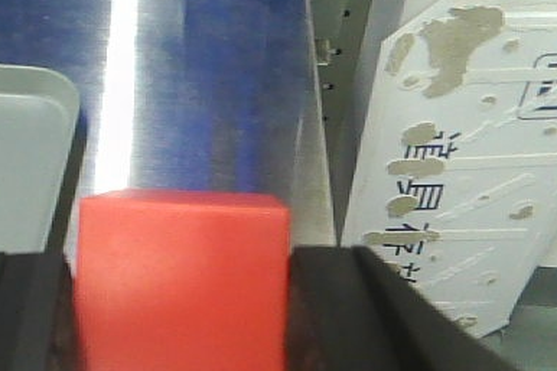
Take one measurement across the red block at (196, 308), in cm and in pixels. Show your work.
Physical size ≈ 3.2 cm
Edge pixels: (76, 304), (286, 312)
Size in the image = √((286 - 76)² + (312 - 304)²) = 210 px
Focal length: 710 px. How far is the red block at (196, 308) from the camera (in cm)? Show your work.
Distance = focal length × physical size / size in the image = 710 × 3.2 / 210 = 10.8 cm
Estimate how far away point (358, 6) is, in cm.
72.8
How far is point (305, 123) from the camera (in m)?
0.42
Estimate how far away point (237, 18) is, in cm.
49.8
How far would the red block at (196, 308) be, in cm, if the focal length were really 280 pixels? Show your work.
Distance = focal length × physical size / size in the image = 280 × 3.2 / 210 = 4.3 cm
